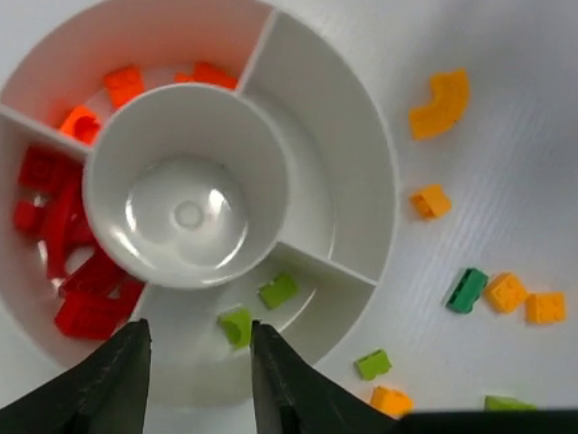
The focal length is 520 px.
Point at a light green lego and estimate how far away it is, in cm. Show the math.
Location: (279, 290)
Edges: (264, 300), (294, 280)
Span in the image = √((294 − 264)² + (300 − 280)²) = 36 px
Physical span ≈ 1.8 cm
Distance from the camera = focal length × physical span ÷ span in the image = 520 × 1.8 ÷ 36 = 26.0 cm
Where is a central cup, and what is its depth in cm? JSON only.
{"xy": [184, 190], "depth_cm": 24.6}
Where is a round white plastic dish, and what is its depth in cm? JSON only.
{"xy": [244, 143], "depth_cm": 17.8}
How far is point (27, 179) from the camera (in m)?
0.213
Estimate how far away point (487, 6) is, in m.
0.284
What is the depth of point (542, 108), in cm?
28.7
